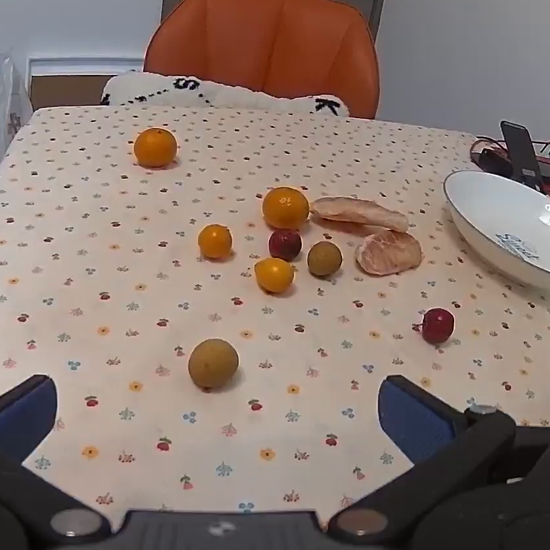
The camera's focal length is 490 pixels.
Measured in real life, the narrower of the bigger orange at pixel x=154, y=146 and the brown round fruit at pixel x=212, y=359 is the brown round fruit.
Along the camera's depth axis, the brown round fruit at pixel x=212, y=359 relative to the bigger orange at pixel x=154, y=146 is closer.
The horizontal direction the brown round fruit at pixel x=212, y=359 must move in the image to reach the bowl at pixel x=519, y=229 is right.
